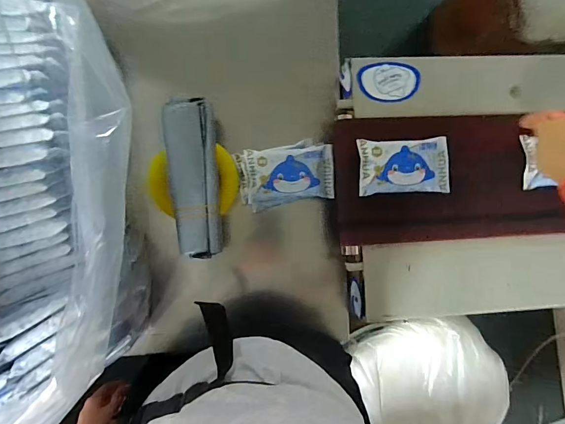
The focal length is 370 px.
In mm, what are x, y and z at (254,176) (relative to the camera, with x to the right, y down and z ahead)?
(-43, -56, 585)

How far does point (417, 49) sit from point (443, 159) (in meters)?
1.04

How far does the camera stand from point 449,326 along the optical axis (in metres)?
0.83

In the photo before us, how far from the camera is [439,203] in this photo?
624mm

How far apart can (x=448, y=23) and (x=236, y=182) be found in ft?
3.52

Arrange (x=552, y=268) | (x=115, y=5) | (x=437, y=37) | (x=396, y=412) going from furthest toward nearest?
(x=437, y=37), (x=396, y=412), (x=115, y=5), (x=552, y=268)

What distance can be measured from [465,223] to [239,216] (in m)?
0.61

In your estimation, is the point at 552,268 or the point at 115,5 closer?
the point at 552,268

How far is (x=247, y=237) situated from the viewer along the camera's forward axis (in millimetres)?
1071

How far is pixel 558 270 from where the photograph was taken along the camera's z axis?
54.5cm

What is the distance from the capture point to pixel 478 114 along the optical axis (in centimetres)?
59.7

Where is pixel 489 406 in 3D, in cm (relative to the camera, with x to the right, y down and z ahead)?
(45.8, 43.0, 80.9)

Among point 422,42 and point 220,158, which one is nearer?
point 220,158

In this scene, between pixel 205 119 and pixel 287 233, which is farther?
pixel 287 233

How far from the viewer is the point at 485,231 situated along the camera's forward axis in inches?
24.51

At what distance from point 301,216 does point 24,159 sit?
69.9 cm

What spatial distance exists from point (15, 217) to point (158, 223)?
199mm

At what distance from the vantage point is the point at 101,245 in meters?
0.44

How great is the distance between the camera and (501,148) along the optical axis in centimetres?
59.9

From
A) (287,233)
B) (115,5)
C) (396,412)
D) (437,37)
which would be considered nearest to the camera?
(115,5)

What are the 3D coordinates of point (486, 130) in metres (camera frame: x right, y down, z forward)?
(0.335, -0.134, 0.599)

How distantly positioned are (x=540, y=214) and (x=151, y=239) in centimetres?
63.6

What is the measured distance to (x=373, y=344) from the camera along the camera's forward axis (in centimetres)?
80.7
